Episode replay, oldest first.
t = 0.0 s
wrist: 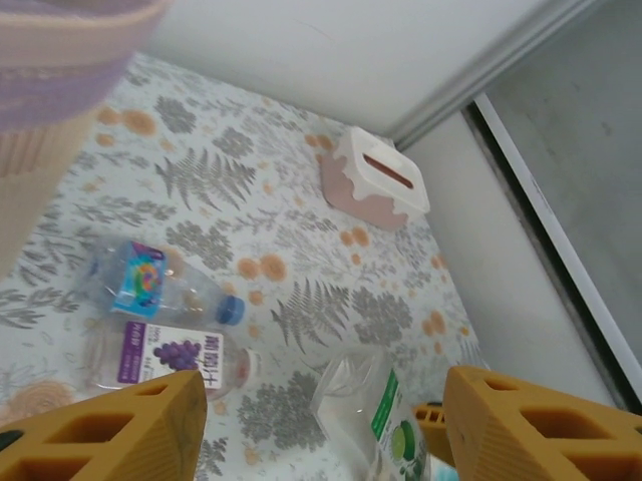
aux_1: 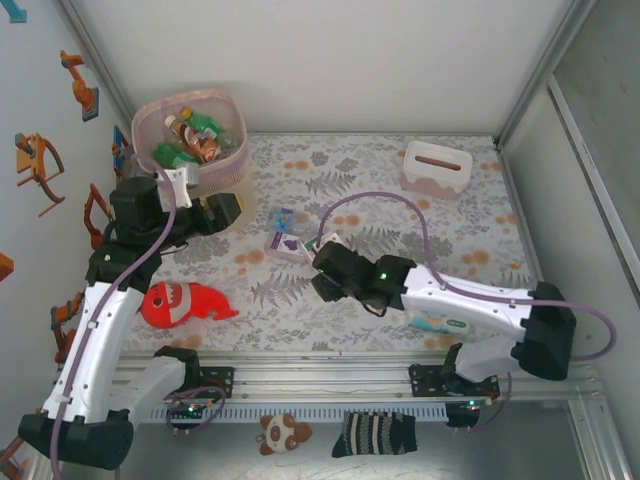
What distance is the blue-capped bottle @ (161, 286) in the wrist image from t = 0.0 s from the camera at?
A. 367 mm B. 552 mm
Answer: A
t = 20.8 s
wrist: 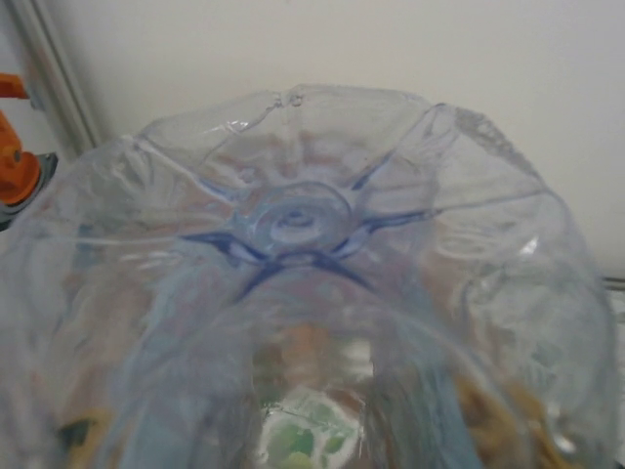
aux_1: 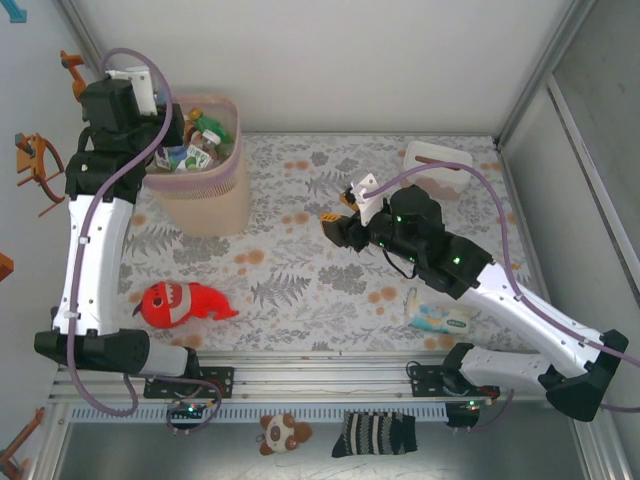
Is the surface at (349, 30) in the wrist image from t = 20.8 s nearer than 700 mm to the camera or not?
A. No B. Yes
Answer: B
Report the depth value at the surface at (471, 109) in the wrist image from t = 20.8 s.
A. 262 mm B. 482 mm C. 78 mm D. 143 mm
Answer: B
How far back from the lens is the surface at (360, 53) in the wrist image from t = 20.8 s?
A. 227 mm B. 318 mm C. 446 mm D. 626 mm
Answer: C
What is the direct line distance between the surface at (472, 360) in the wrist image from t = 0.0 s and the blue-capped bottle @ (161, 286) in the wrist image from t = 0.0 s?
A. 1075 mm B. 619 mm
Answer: B
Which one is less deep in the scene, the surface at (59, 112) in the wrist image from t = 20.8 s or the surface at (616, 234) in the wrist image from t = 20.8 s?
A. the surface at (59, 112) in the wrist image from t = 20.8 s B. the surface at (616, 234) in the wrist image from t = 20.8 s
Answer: A
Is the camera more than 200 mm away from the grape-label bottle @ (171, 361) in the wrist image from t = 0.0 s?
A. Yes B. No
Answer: A
